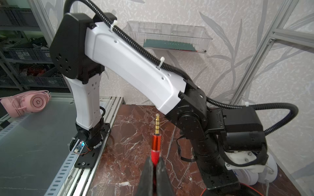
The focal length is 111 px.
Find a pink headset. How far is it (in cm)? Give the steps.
Location: (25, 102)
Endpoints: (23, 92), (28, 112)
Size in pixels = √((28 - 23)² + (112 - 92)²) = 21 px
Real size ≈ 10.1 cm
Distance from the camera = focal length · real size / size in pixels = 111 · 10.1 / 21 = 53.4 cm
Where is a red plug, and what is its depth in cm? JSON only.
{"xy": [156, 136], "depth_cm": 8.7}
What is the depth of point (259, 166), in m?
0.234
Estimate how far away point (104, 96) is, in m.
0.740
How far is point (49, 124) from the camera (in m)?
0.557
